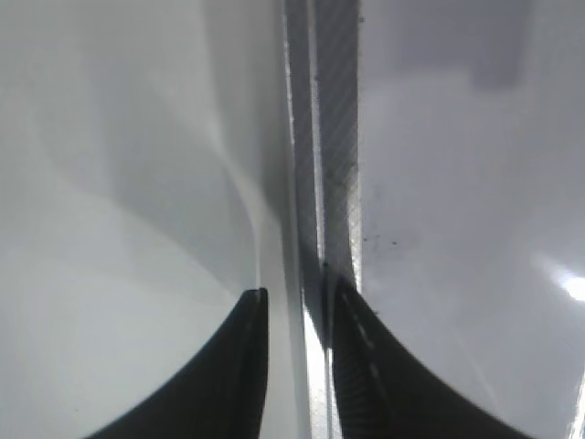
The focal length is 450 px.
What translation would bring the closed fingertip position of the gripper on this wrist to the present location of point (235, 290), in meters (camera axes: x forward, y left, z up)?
(0.027, 0.021, 0.004)

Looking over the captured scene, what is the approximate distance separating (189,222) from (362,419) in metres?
0.079

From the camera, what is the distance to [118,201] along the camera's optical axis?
13.4cm

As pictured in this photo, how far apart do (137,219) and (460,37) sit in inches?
4.02

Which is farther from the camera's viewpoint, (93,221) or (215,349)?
(93,221)

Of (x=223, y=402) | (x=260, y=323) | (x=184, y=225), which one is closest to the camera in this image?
(x=223, y=402)

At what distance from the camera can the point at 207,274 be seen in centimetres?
14.5

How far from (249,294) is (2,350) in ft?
0.327

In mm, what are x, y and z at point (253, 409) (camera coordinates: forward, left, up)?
(94, 8, -42)

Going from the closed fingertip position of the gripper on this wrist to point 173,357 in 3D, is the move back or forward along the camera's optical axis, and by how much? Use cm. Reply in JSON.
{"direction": "forward", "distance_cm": 3.6}

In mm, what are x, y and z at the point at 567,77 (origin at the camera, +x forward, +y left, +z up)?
(118, -71, 33)

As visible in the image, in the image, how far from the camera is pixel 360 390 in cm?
8.3

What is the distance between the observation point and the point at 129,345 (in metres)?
0.154

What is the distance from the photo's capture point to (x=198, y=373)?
7.8cm

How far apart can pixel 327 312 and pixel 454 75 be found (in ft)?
0.241

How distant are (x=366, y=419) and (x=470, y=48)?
0.292 ft

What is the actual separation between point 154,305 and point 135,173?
0.151 ft

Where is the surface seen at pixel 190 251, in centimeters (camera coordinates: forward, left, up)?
(14.1, 3.2, -1.5)

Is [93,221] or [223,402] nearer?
[223,402]

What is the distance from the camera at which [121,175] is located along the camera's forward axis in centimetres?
13.0

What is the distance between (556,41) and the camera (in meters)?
0.116

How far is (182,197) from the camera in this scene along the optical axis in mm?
134

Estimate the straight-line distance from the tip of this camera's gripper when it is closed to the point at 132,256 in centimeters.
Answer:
5.8

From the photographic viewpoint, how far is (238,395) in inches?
2.96

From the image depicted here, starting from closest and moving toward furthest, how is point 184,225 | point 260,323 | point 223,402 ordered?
point 223,402, point 260,323, point 184,225

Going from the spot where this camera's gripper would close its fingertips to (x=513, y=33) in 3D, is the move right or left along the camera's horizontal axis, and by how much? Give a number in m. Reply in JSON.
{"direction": "right", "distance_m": 0.053}
